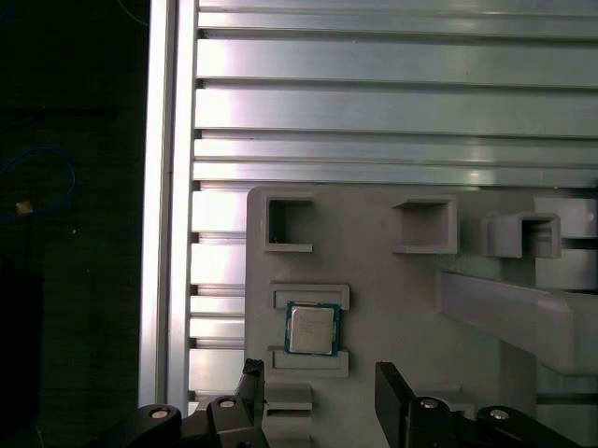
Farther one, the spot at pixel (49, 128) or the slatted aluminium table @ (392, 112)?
Between the spot at pixel (49, 128) and the slatted aluminium table @ (392, 112), the one lying at greater depth is the spot at pixel (49, 128).
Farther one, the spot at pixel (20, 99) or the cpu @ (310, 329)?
Between the spot at pixel (20, 99) and the cpu @ (310, 329), the one lying at greater depth is the spot at pixel (20, 99).
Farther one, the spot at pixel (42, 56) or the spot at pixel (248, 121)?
Between the spot at pixel (42, 56) and the spot at pixel (248, 121), the one lying at greater depth is the spot at pixel (42, 56).
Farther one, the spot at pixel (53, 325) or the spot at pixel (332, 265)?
Between the spot at pixel (53, 325) and the spot at pixel (332, 265), the one lying at greater depth is the spot at pixel (53, 325).
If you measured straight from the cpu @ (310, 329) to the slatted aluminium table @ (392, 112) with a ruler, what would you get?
The slatted aluminium table @ (392, 112) lies at a distance from the cpu @ (310, 329) of about 0.175 m.
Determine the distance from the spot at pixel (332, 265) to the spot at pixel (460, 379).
The real-world distance between the spot at pixel (332, 265) and the spot at pixel (460, 379) is approximately 0.128 m.
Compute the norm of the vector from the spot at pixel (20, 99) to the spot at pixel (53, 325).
The spot at pixel (20, 99) and the spot at pixel (53, 325) are 0.707 m apart.
